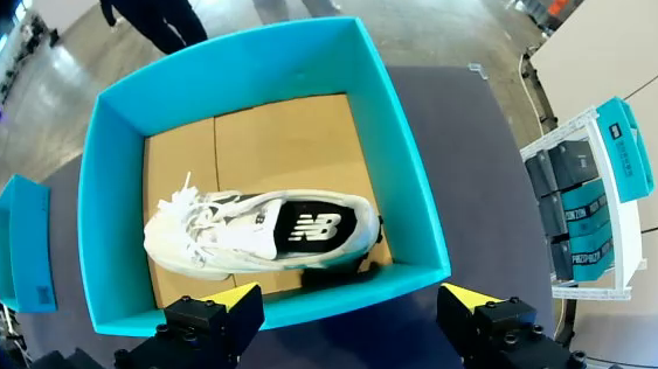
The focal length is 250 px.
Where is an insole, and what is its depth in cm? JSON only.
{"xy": [305, 237], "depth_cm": 21.9}
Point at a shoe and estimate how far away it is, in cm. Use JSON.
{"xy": [216, 235], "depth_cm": 20.4}
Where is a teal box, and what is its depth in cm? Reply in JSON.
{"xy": [324, 56], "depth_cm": 28.1}
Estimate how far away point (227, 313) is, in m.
0.073
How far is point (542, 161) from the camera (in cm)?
93.2
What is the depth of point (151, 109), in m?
0.251
